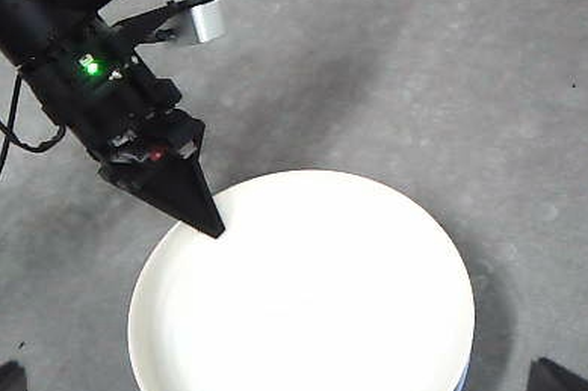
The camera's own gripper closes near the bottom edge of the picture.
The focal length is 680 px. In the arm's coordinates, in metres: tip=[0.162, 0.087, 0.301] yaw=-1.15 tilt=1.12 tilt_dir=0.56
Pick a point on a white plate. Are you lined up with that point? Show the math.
White plate: pixel (303, 328)
Spot straight below the gripper: below the picture
Error right in the picture ~ -0.051 m
Error up in the picture ~ 0.173 m
Picture right, in the arm's axes = (cos(yaw), sin(yaw)) = (cos(-1.15), sin(-1.15)) = (0.408, -0.913)
Picture up, in the arm's axes = (-sin(yaw), cos(yaw)) = (0.913, 0.408)
Move = error right * picture right + error up * picture up = -0.051 * (0.408, -0.913) + 0.173 * (0.913, 0.408) = (0.137, 0.117) m
New position = tip + move = (0.162, 0.087) + (0.137, 0.117) = (0.299, 0.204) m
Distance to move = sqrt(0.137**2 + 0.117**2) = 0.180 m
Lined up (within 0.02 m)? 0.180 >= 0.02, so no
